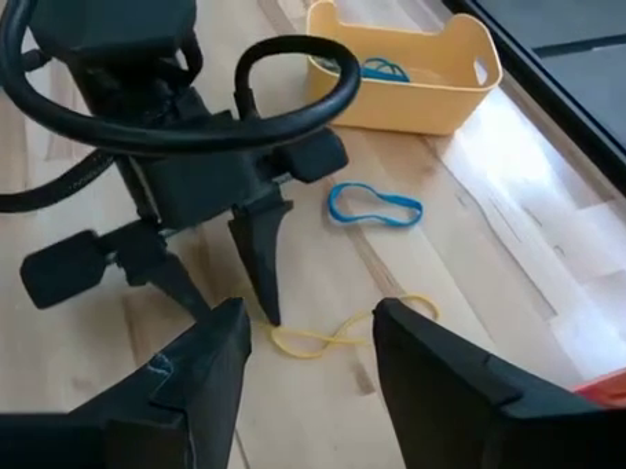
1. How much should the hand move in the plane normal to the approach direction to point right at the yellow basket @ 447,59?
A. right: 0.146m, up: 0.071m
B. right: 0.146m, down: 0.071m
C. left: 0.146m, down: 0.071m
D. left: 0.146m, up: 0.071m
A. right: 0.146m, up: 0.071m
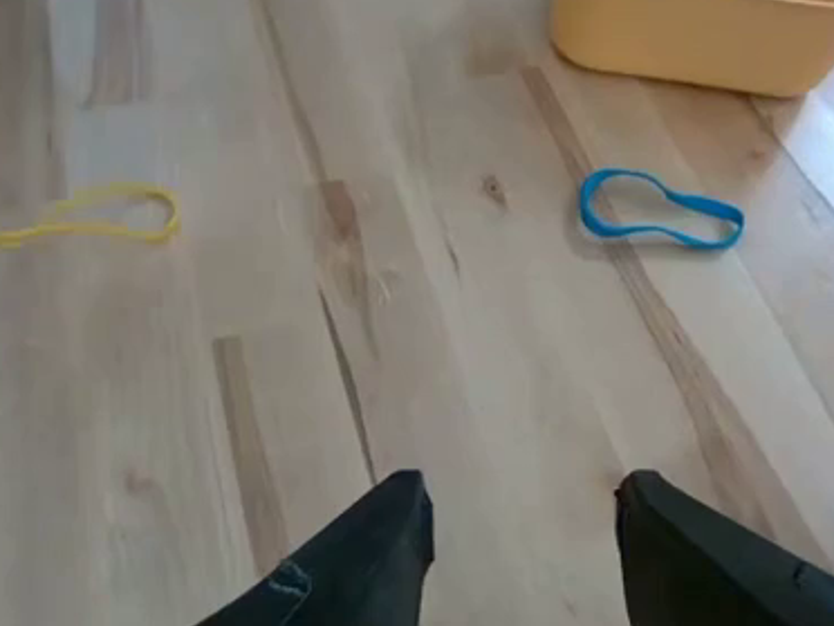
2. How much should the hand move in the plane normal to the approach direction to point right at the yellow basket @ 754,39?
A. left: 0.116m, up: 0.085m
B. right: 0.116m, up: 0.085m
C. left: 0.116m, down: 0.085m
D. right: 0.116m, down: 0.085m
B. right: 0.116m, up: 0.085m
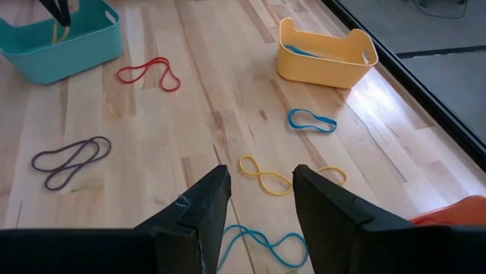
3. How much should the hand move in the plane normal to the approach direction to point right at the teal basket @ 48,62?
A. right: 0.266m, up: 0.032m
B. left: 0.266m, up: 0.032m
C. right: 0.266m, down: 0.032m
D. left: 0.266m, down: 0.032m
B. left: 0.266m, up: 0.032m
